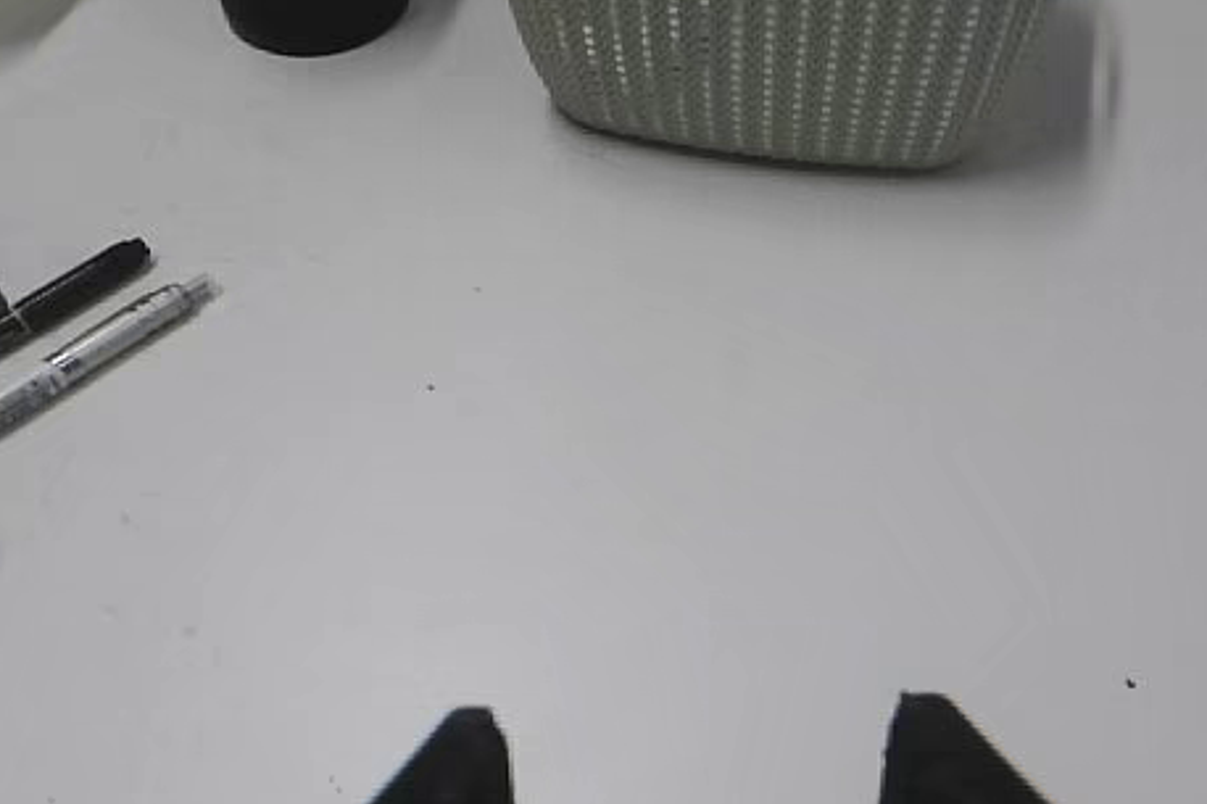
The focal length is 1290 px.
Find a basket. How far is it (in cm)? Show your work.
Pixel: (789, 59)
Edges: (531, 60), (1023, 60)
Size in pixels = 1023 - 531 = 492 px
Physical size ≈ 17.7 cm
Distance = focal length · physical size / size in pixels = 1290 · 17.7 / 492 = 46.4 cm
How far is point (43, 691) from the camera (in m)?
0.366
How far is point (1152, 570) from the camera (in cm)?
38.5
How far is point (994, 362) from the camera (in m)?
0.432
